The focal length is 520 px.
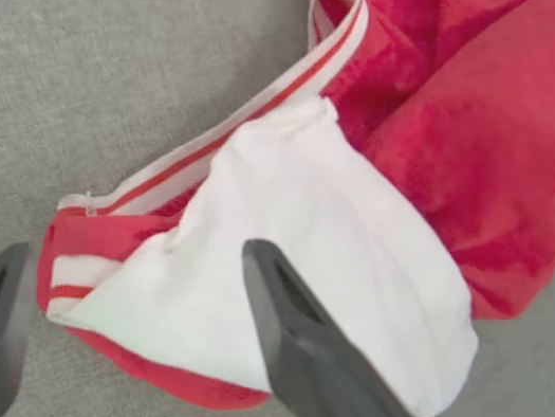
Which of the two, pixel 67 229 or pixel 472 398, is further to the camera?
pixel 472 398

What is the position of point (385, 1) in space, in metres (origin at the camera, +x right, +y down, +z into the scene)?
(0.046, -0.089, 0.236)

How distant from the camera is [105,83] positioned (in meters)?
0.183

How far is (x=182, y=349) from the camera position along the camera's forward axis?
0.144 metres

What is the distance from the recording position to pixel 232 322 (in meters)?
0.148

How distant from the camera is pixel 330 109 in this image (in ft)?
0.595

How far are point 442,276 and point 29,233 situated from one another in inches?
5.45

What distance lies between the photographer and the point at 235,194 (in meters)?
0.160

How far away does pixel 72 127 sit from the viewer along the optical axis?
0.176 meters

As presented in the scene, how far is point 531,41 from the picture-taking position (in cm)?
20.0

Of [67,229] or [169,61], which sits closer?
[67,229]

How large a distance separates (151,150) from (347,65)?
0.260ft

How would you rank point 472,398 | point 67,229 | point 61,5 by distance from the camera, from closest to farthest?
point 67,229, point 61,5, point 472,398

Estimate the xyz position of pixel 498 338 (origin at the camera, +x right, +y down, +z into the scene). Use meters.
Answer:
(0.098, 0.059, 0.272)

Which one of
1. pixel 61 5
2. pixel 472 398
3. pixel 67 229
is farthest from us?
pixel 472 398

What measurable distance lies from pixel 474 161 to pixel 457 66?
36mm

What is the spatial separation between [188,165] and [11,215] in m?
0.064

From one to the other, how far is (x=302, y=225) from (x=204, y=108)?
0.213ft

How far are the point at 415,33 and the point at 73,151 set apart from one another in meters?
0.154

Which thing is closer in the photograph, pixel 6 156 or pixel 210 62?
pixel 6 156

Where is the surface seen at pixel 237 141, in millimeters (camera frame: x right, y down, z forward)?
(-13, -21, 166)

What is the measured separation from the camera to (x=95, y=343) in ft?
0.516

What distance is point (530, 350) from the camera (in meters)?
0.284
